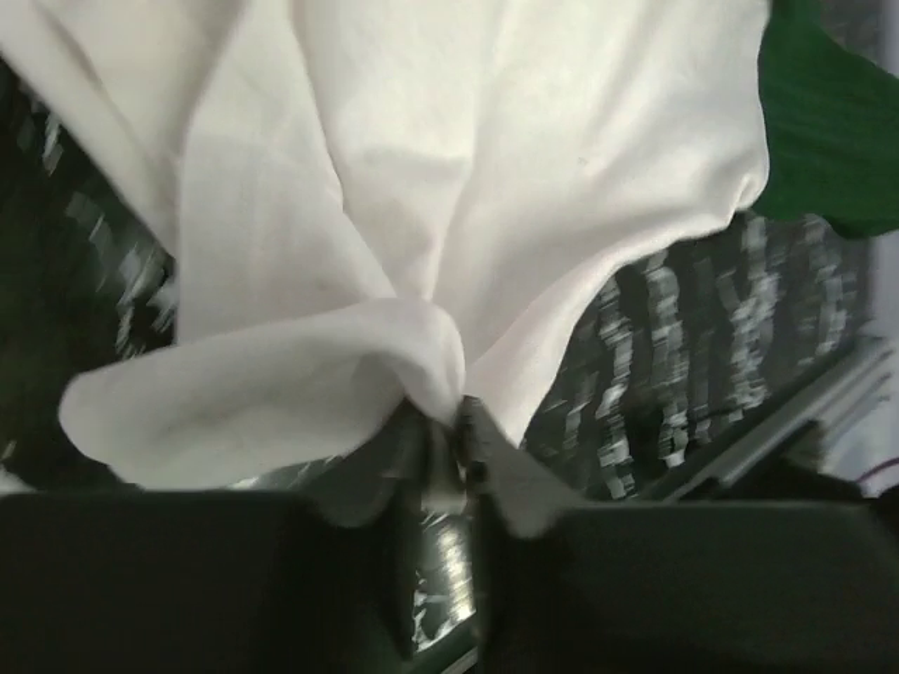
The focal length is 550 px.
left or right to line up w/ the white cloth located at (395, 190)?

left

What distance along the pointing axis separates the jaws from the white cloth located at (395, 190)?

roughly 9.3 cm

